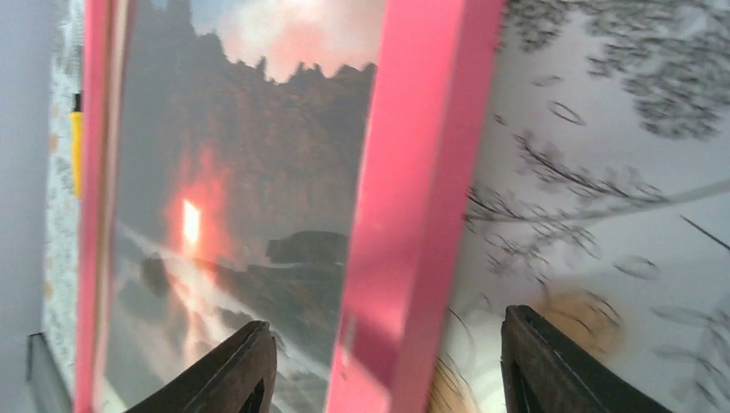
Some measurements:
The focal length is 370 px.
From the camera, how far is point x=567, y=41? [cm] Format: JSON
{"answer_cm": 8.9}

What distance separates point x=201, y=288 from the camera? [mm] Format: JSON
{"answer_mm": 204}

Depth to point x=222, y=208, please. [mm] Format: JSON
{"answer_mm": 189}

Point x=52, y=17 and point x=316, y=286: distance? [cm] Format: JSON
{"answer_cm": 60.6}

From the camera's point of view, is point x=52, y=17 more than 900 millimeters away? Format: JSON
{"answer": false}

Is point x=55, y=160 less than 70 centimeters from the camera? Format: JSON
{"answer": true}

